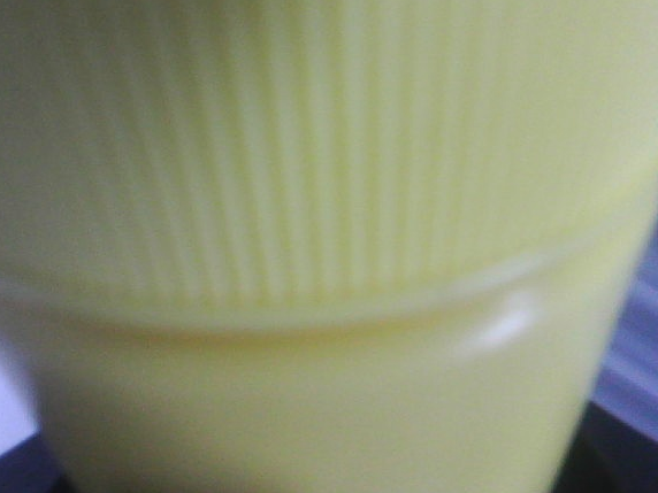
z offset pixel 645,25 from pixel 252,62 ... 5.9 centimeters
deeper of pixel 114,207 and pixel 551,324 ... pixel 551,324
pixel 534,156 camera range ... 10.1 centimeters
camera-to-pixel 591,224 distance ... 14.5 centimeters
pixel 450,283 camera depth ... 9.4 centimeters
